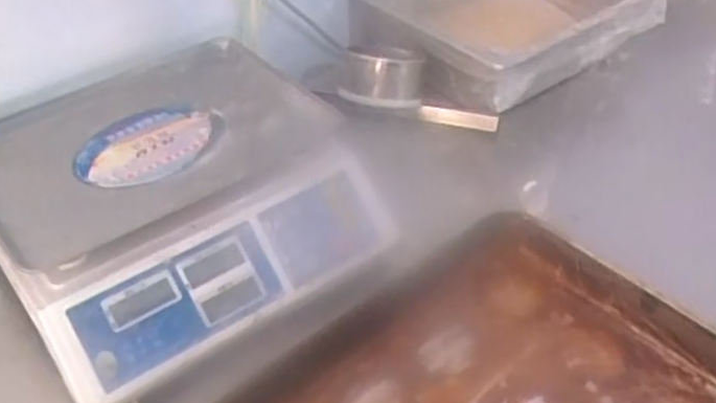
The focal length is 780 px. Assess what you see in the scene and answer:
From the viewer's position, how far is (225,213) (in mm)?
718

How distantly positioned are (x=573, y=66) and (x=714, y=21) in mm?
325

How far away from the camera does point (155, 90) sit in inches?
33.93

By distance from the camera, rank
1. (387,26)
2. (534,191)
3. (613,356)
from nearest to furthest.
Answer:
(613,356)
(534,191)
(387,26)

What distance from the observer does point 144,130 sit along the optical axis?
788 millimetres

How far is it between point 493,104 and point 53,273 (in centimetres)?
56.0

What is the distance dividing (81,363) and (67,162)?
8.32 inches

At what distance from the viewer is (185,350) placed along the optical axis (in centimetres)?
66.5

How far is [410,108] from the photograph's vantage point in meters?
0.934

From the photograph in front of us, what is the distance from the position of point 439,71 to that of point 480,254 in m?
0.273

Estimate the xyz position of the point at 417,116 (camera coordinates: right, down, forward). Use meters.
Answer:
(0.071, -0.101, 0.931)

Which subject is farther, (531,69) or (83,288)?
(531,69)

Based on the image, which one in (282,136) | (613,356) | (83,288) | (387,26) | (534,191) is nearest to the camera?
(83,288)

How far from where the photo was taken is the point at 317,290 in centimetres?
73.4

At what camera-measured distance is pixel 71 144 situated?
0.766 metres

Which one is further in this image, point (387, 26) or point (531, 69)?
point (387, 26)

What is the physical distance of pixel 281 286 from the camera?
723 mm

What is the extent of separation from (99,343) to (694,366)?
0.512 meters

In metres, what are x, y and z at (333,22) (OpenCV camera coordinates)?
(-0.032, -0.234, 1.015)

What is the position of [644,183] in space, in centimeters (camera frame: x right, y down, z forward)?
(33.5, -2.1, 93.3)

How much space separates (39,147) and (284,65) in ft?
1.373

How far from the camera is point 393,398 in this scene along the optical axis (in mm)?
683

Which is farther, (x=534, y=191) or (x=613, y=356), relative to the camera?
(x=534, y=191)
